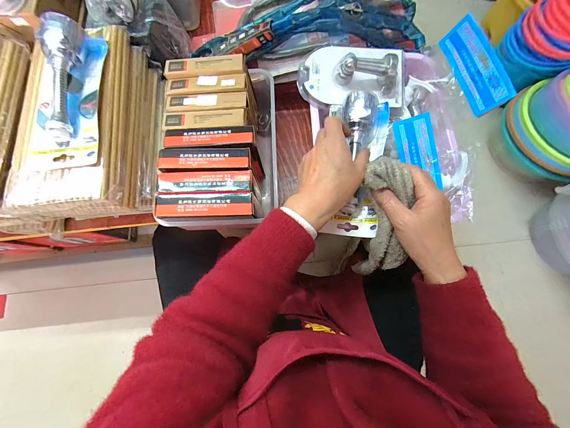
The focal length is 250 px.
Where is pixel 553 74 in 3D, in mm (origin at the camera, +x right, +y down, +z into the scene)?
(864, -449, 799)

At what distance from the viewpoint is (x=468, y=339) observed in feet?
0.860

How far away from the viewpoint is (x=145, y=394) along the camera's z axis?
179 mm

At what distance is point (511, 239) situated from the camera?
37.56 inches

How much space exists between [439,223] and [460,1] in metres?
1.541

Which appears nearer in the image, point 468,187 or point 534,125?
point 468,187

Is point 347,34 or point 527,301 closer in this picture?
point 347,34

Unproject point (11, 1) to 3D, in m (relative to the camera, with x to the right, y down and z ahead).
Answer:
(-0.443, -0.345, 0.406)

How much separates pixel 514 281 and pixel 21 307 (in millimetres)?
1764

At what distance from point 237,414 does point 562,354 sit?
1.247 m

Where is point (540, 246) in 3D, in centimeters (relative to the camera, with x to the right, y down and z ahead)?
(90.5, 11.5, 88.1)

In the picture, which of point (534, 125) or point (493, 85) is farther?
point (534, 125)

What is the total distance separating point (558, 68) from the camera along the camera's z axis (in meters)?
0.783

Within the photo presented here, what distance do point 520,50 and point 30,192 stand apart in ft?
4.423

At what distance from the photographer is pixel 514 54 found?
86.4 centimetres

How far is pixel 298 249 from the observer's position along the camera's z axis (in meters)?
0.273

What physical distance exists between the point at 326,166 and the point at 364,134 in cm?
10.4

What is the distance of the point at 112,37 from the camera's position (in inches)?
14.89

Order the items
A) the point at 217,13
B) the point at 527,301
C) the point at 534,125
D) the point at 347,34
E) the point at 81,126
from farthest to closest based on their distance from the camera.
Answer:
the point at 527,301, the point at 534,125, the point at 217,13, the point at 347,34, the point at 81,126

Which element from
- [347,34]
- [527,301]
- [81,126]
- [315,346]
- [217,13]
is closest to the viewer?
[315,346]

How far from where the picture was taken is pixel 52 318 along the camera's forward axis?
89.0 centimetres

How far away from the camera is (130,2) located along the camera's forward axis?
0.396 m

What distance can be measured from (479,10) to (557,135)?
2.568ft
